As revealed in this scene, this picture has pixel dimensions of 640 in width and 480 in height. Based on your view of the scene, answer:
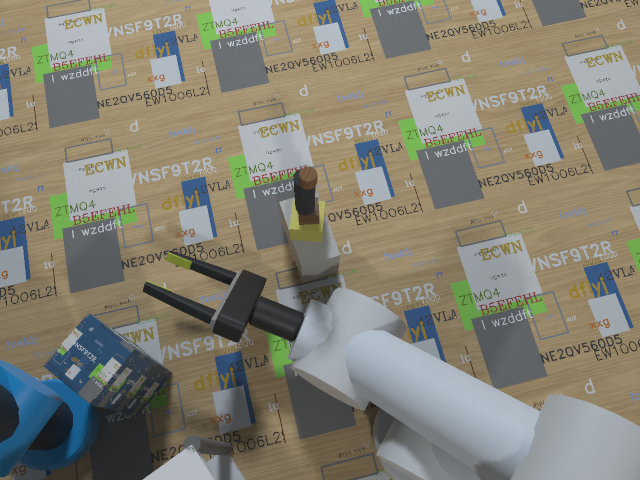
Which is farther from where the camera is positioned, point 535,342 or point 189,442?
point 535,342

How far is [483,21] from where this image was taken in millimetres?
1098

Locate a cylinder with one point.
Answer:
(308, 177)

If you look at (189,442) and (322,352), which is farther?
(322,352)

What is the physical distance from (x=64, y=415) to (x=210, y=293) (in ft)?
0.822

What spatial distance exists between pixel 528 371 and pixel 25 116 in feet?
2.837

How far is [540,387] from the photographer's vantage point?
2.947 feet

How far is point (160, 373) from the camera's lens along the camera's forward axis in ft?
2.786

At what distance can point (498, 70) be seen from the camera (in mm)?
1066

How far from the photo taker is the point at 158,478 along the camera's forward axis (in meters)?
0.613

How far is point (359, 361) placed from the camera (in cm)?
76.8

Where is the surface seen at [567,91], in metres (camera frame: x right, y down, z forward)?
(0.405, -0.243, 1.054)

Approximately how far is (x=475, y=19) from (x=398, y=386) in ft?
2.250

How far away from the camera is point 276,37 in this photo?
1.084m

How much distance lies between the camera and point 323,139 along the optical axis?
1022 mm

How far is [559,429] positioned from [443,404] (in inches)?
5.01

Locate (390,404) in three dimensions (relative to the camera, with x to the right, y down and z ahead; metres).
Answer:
(0.079, 0.185, 0.725)

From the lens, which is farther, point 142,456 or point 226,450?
point 142,456
